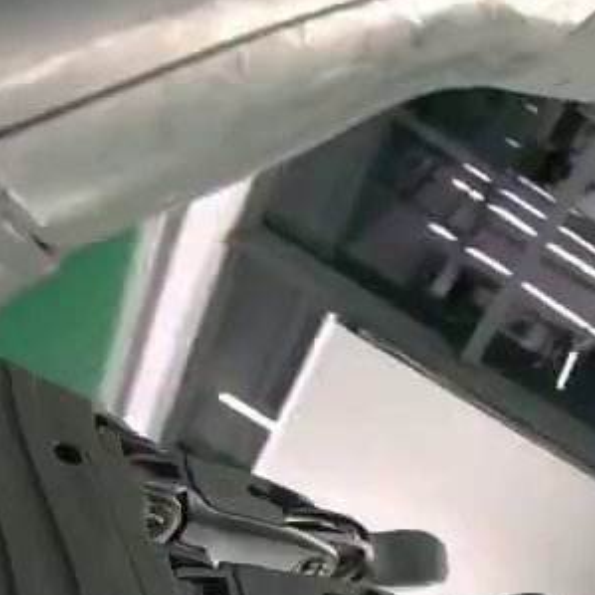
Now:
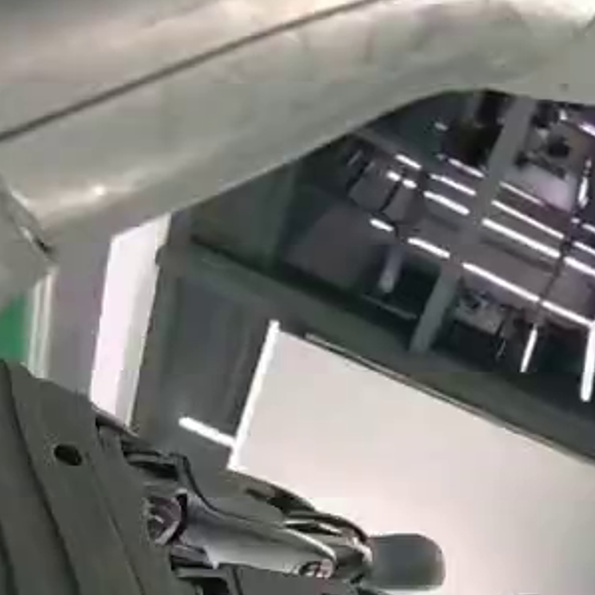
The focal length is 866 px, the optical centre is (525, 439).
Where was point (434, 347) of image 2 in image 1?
[484, 359]
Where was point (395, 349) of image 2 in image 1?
[444, 355]
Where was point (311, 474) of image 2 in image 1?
[343, 467]
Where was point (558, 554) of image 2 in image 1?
[580, 575]
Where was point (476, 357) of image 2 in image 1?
[520, 373]
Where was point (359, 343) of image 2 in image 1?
[409, 345]
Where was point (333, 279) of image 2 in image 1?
[392, 279]
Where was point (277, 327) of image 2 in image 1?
[333, 318]
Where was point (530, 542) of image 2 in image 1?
[553, 559]
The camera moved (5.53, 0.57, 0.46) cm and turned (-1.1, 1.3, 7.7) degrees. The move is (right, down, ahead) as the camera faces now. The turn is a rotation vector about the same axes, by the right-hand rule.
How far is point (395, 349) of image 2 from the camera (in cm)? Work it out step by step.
Same point in image 1: (444, 355)
Lens distortion: small
Corrected for the turn = (444, 355) rotated by (1.1, -1.3, -7.7) degrees = (412, 351)
Disparity in x = 412 − 395 = 17 px
Pixels from centre = 412 − 525 = -113 px
Depth = (focal length × move right − pixels from centre × move ahead) ÷ disparity = (866 × 5.53 − (-113) × 0.46) ÷ 17 = (4788.98 − (-51.98)) ÷ 17 = 4840.96 ÷ 17 = 284.8 cm
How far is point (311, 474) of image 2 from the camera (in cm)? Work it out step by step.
Same point in image 1: (343, 467)
Lens distortion: small
Corrected for the turn = (343, 467) rotated by (1.1, -1.3, -7.7) degrees = (327, 476)
Disparity in x = 327 − 311 = 16 px
Pixels from centre = 327 − 525 = -198 px
Depth = (focal length × move right − pixels from centre × move ahead) ÷ disparity = (866 × 5.53 − (-198) × 0.46) ÷ 16 = (4788.98 − (-91.08)) ÷ 16 = 4880.06 ÷ 16 = 305.0 cm
